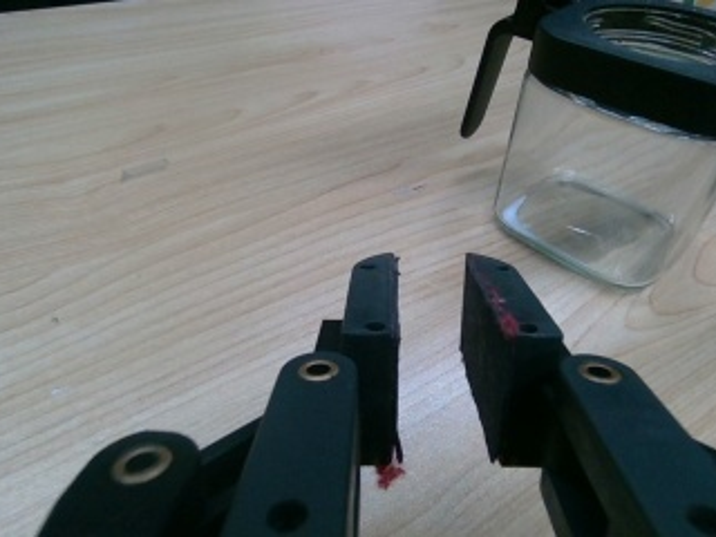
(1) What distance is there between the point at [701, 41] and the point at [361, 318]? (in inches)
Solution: 10 inches.
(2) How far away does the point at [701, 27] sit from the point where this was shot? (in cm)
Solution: 23 centimetres.
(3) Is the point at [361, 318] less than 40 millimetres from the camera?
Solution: No.
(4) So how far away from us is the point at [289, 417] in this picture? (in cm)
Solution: 6 centimetres.
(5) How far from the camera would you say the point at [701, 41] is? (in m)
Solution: 0.23 metres.
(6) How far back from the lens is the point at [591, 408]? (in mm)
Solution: 60 millimetres.
